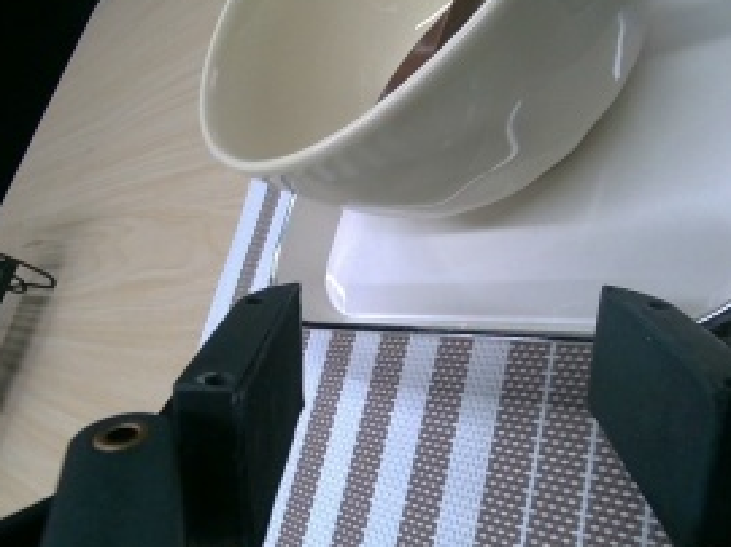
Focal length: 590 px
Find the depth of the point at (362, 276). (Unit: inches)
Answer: 7.6 inches
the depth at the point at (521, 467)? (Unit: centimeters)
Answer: 13.4 centimeters
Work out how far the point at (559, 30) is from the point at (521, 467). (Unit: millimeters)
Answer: 93 millimeters
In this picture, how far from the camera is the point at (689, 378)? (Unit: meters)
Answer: 0.067 meters
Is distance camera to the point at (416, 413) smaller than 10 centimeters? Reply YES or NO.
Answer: NO
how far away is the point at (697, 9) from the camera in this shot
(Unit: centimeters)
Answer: 14.4 centimeters
